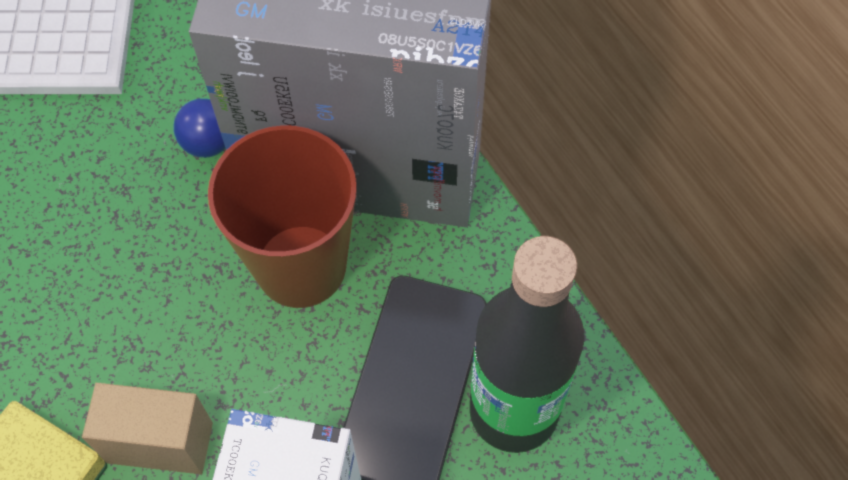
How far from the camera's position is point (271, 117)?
2.388 ft

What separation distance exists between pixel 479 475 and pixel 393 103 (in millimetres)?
247

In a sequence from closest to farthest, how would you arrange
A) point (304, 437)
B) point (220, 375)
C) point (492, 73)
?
1. point (304, 437)
2. point (220, 375)
3. point (492, 73)

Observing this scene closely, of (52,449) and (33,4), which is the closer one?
(52,449)

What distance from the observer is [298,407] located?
0.77 meters

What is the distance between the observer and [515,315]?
1.943ft

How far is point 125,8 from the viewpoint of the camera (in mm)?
893

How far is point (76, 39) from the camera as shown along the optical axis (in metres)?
0.88

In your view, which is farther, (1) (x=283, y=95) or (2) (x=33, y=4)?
(2) (x=33, y=4)

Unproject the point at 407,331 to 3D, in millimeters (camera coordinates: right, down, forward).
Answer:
(-11, 62, 782)

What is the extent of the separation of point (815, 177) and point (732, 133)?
0.388ft

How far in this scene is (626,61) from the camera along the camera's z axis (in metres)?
1.29

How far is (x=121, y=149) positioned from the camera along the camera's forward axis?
0.85m

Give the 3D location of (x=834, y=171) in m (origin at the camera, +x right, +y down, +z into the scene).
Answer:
(0.368, -0.061, 1.037)

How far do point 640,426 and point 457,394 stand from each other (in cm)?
12.2

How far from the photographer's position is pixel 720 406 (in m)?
1.54

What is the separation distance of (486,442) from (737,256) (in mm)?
621
